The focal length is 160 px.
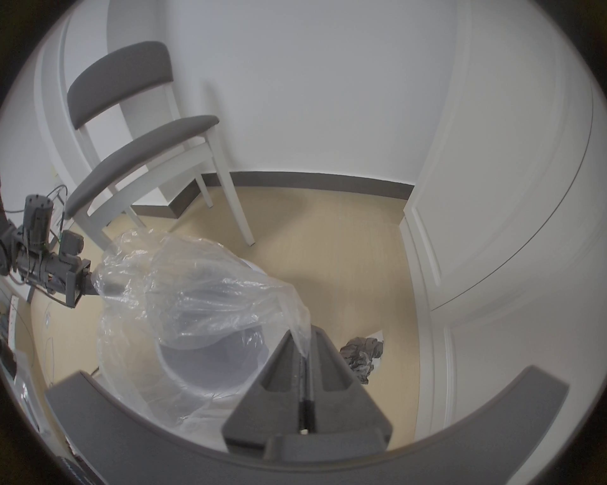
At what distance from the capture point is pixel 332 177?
74.5cm

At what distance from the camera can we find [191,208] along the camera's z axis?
763mm

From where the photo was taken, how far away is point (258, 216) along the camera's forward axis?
700 mm

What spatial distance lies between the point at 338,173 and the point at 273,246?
1.505ft

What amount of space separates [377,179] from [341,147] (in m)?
0.227

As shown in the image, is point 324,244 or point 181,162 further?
point 324,244

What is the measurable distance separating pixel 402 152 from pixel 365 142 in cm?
17.0

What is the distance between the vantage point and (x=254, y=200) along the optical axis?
77.2cm

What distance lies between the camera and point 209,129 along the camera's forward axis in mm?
279

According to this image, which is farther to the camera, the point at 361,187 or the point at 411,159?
the point at 361,187

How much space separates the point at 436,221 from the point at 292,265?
45.1 cm

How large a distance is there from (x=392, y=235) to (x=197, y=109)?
102.8 cm

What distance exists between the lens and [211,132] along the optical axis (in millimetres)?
286

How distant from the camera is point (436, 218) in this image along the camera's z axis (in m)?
0.363

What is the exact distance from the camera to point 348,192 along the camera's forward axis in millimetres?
792

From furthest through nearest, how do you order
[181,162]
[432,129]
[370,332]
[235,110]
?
[235,110] → [432,129] → [370,332] → [181,162]

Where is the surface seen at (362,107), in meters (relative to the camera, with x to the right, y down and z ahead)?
(0.219, -0.507, 0.484)

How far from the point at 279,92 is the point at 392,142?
49.1 centimetres

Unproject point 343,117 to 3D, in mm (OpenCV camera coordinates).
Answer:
(155, -486, 529)

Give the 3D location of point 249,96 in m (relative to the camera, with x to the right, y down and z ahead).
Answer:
(-0.215, -0.585, 0.497)

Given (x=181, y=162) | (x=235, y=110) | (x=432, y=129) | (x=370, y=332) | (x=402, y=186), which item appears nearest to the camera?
(x=181, y=162)

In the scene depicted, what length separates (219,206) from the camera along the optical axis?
29.84 inches

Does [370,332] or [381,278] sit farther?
[381,278]
